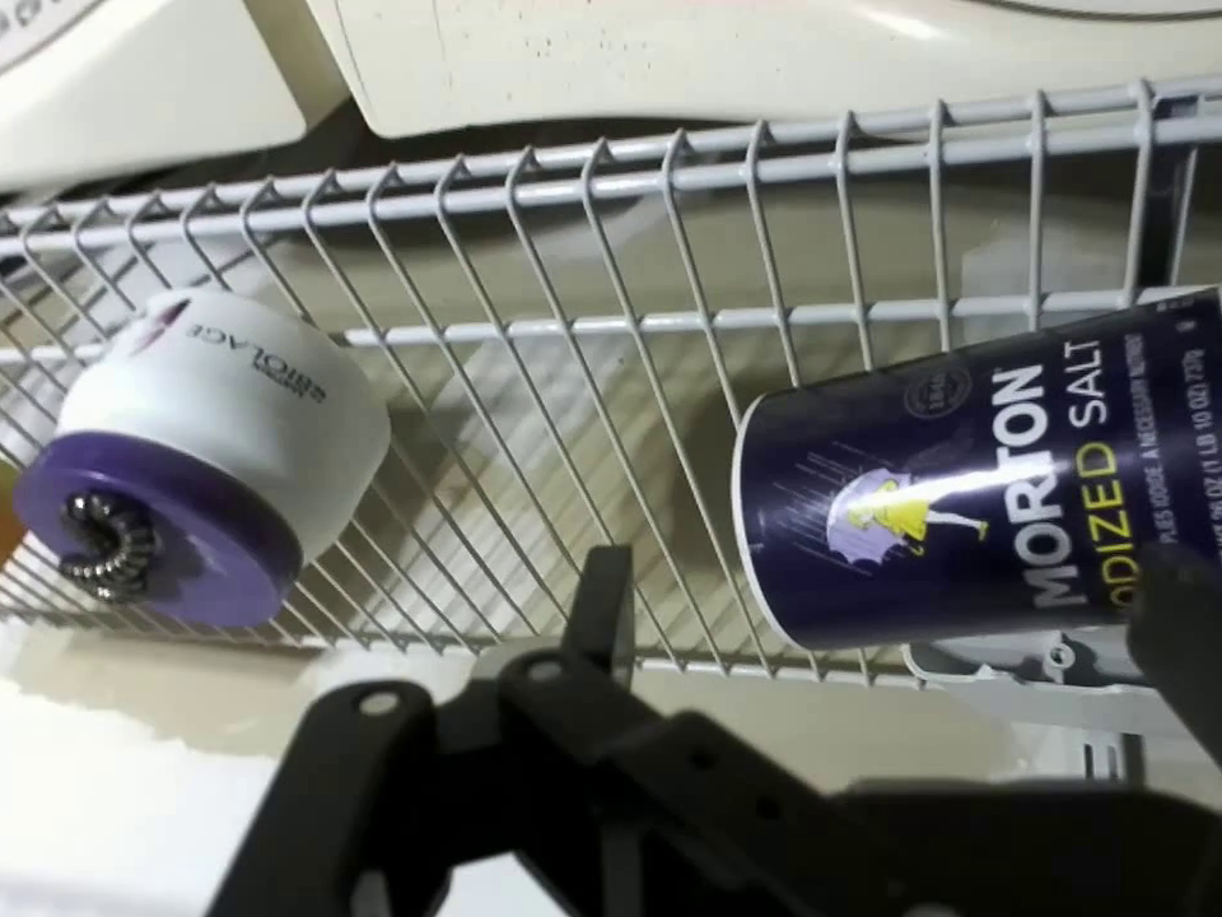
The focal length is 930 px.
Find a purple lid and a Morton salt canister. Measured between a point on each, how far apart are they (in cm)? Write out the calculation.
Purple lid: pixel (227, 564), depth ≈ 32.0 cm
Morton salt canister: pixel (962, 479), depth ≈ 23.4 cm
Gap in the image plane ≈ 23.1 cm
Depth gap = 32.0 − 23.4 = 8.6 cm
Total distance = √(gap in the image plane² + depth gap²) = √(23.1² + 8.6²) = 24.6 cm
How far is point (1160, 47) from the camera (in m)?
0.363
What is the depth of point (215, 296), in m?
0.328
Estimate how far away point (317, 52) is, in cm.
52.8
